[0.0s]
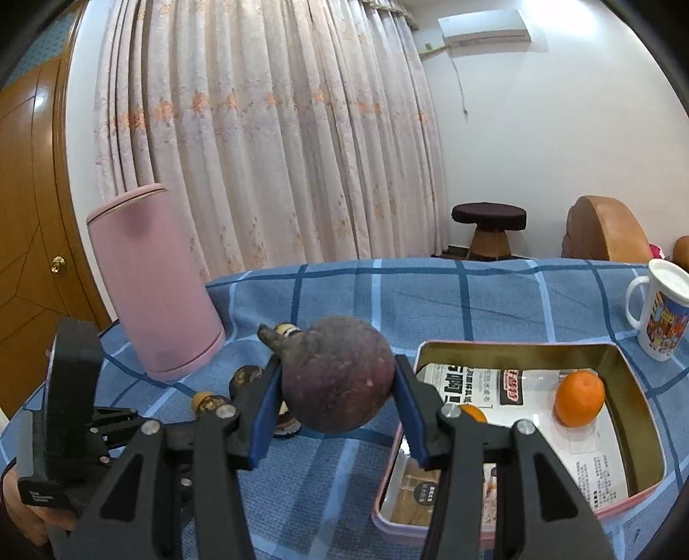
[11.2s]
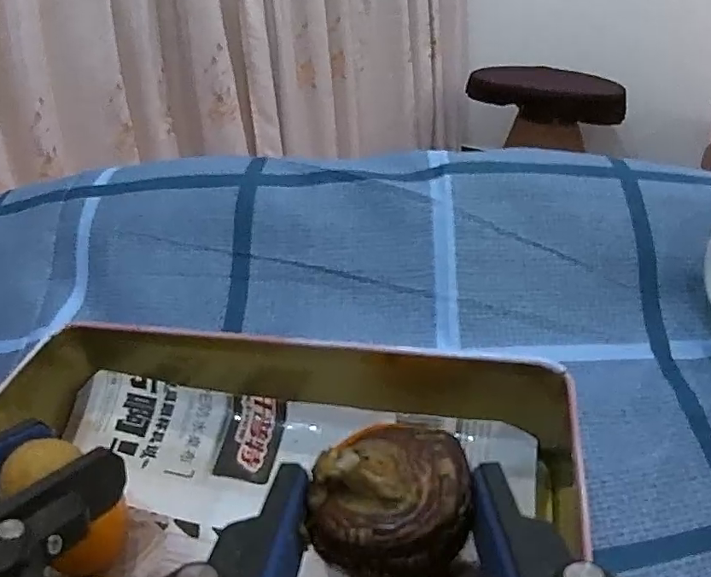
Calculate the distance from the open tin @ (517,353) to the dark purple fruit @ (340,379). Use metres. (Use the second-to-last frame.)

0.179

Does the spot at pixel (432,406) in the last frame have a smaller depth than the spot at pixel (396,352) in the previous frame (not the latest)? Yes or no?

Yes.

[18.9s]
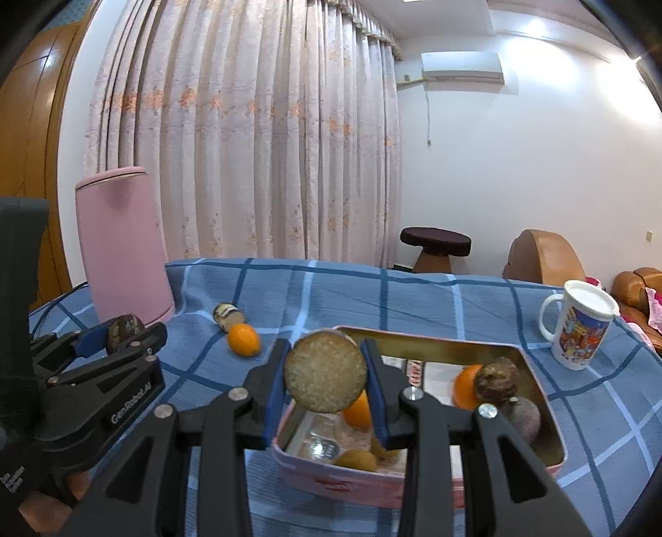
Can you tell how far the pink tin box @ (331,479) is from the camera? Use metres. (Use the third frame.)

0.112

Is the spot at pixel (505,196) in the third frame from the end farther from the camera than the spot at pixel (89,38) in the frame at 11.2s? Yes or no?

Yes.

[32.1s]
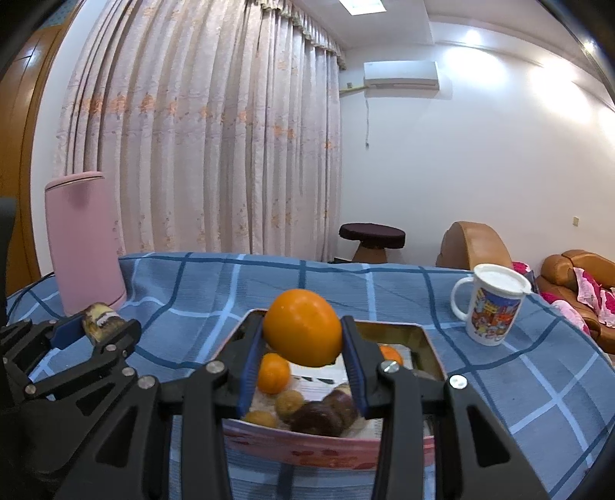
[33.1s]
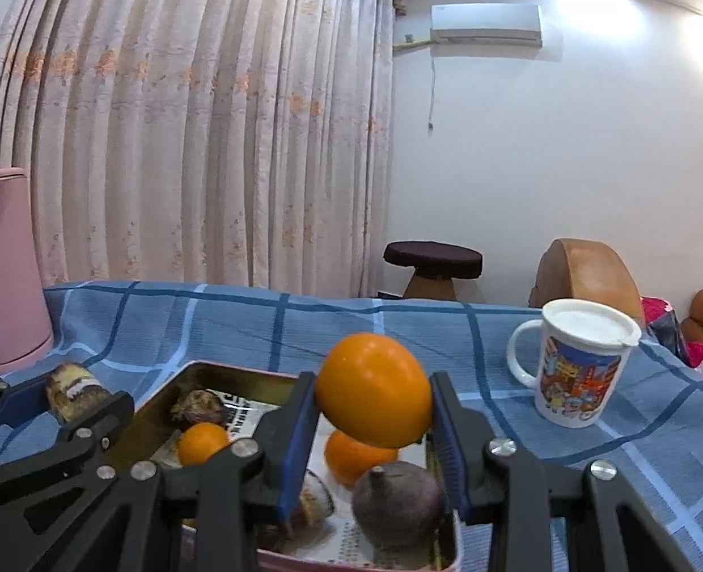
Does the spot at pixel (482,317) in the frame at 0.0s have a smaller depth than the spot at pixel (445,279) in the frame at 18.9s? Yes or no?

Yes.

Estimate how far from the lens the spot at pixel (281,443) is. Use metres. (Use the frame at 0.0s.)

0.188

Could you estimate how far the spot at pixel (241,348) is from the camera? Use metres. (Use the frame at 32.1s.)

0.087

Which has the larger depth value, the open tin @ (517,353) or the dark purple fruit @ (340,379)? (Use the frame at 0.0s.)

open tin

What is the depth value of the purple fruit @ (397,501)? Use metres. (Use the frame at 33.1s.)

0.145

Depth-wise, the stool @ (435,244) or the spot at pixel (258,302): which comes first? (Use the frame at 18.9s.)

spot at pixel (258,302)

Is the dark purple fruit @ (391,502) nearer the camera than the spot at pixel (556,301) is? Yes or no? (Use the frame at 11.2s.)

Yes.

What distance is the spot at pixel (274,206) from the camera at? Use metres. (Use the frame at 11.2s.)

0.276

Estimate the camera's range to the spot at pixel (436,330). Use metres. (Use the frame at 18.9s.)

0.299

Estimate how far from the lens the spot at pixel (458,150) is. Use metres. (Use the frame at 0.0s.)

1.994

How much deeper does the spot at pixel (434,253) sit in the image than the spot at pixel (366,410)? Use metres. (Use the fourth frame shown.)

2.136

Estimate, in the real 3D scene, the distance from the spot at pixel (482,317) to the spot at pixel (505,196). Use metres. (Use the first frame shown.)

2.318

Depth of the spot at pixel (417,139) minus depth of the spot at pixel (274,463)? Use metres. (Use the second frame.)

2.023

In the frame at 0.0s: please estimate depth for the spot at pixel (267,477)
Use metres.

0.157

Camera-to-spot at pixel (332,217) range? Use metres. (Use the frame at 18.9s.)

1.713

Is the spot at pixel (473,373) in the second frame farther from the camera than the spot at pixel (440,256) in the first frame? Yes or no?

No.

